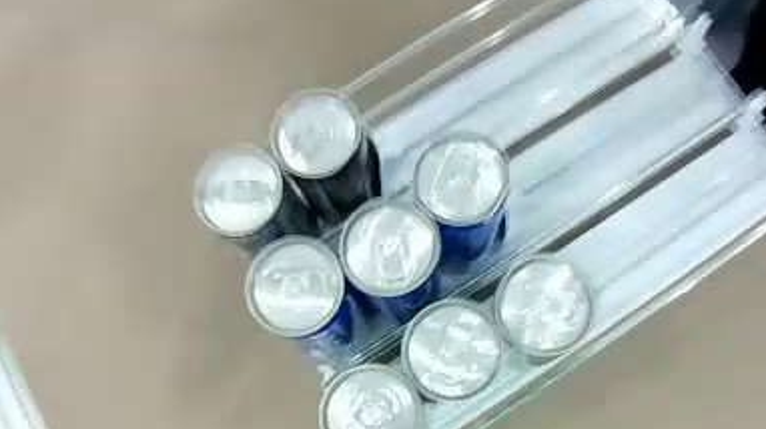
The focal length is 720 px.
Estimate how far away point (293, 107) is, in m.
0.40
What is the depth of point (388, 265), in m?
0.36
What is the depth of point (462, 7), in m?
0.54
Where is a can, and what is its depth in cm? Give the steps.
Pixel: (321, 145)
Edges: (291, 176), (362, 127)
Apparent span = sqrt((362 - 291)**2 + (176 - 127)**2) = 86 px
Actual span ~ 4.8 cm
Depth = focal length * actual span / apparent span = 720 * 4.8 / 86 = 40.2 cm
